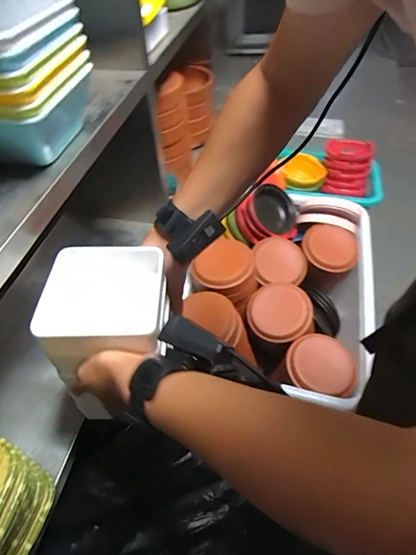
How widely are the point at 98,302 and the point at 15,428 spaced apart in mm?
303

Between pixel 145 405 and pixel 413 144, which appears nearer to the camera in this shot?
pixel 145 405

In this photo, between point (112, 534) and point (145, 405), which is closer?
point (145, 405)

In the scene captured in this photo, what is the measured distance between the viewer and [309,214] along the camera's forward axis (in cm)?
120.9

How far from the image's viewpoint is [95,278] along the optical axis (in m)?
0.423

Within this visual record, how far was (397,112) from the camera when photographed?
1.920 metres

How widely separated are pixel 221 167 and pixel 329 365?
0.671 m

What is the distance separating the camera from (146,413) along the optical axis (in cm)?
30.6

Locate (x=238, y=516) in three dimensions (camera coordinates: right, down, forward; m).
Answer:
(0.046, 0.359, 0.560)

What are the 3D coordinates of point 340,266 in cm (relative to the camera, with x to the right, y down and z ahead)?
(38.8, -3.3, 109.0)

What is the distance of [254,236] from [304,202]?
21.1 centimetres

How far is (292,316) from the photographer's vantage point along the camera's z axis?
971 millimetres

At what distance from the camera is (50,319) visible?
0.391 meters

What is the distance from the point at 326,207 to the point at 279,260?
0.260m

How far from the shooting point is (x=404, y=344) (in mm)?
524

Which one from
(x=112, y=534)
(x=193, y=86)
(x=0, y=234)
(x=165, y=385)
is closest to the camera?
(x=165, y=385)

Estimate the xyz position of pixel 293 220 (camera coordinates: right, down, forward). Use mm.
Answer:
(283, -189, 1239)

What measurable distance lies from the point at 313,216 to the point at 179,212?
85.2cm

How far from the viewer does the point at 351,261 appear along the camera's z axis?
43.07 inches

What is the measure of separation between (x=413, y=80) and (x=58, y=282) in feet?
7.063

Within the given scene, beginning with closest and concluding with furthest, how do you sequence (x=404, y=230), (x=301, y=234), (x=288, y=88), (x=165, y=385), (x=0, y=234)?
(x=165, y=385) → (x=0, y=234) → (x=288, y=88) → (x=301, y=234) → (x=404, y=230)

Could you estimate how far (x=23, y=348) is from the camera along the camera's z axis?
0.656 m

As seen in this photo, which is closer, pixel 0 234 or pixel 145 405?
pixel 145 405
